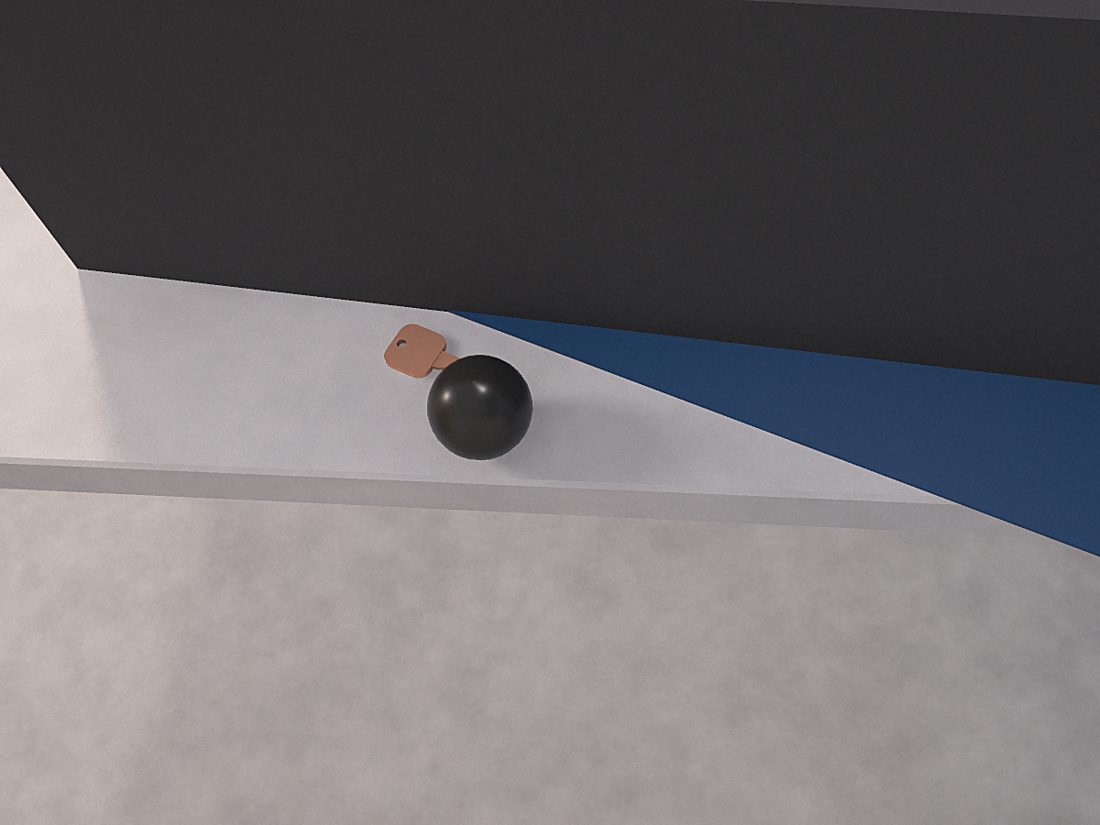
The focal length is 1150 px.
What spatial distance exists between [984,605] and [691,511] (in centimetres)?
72.9

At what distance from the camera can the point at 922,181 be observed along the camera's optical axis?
359mm

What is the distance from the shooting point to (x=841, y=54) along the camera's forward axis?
1.059 ft

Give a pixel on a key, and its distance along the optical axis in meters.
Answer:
(418, 352), 0.471 meters

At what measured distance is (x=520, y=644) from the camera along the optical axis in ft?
3.612

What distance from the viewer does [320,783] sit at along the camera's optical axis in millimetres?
1056

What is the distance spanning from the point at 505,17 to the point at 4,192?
1.064ft

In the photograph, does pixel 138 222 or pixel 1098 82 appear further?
pixel 138 222

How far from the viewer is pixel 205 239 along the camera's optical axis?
47.5 cm

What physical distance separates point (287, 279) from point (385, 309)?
0.143ft

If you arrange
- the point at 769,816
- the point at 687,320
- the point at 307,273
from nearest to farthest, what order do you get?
the point at 687,320, the point at 307,273, the point at 769,816

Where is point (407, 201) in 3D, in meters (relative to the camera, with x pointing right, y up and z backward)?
(-0.052, 0.078, -0.424)

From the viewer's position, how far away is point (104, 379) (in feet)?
1.594

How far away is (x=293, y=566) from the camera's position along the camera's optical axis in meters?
1.170

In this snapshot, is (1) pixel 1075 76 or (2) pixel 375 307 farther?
(2) pixel 375 307

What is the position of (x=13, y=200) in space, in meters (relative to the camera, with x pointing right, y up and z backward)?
(-0.254, 0.100, -0.545)

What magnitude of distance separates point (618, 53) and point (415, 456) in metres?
0.180

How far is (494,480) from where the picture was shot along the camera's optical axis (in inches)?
17.39
